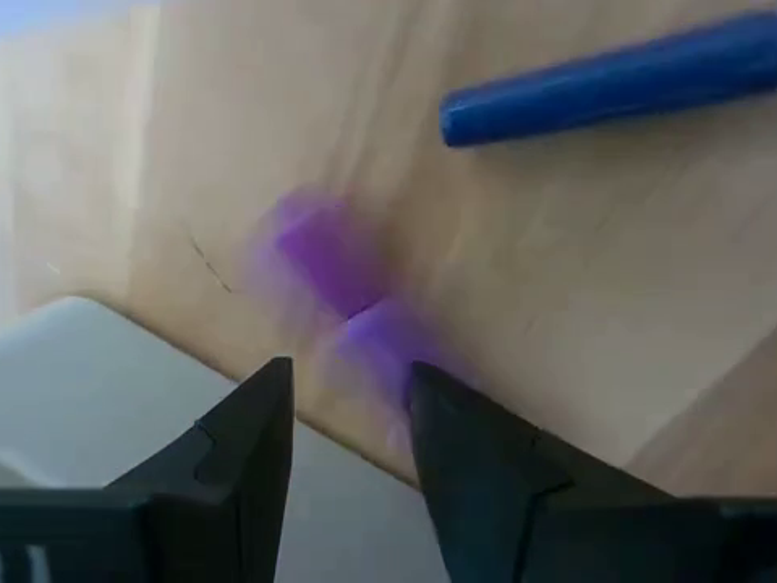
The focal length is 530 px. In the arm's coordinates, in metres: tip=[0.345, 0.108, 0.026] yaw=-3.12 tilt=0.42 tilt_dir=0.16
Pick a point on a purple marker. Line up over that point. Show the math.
Purple marker: pixel (334, 279)
Spot straight below the gripper: (386, 349)
Offset right in the picture: about -0.014 m
Offset up in the picture: about 0.016 m
Picture right, in the arm's axes = (cos(yaw), sin(yaw)) = (cos(-3.12), sin(-3.12)) = (-1.000, -0.022)
Picture up, in the arm's axes = (-sin(yaw), cos(yaw)) = (0.022, -1.000)
Move = offset right * picture right + offset up * picture up = -0.014 * (-1.000, -0.022) + 0.016 * (0.022, -1.000) = (0.014, -0.016) m
Target = tip + move = (0.345, 0.108) + (0.014, -0.016) = (0.359, 0.092) m
Distance to move = sqrt(0.014^2 + (-0.016)^2) = 0.021 m
Lined up before moving (within 0.02 m)? 0.021 >= 0.02, so no
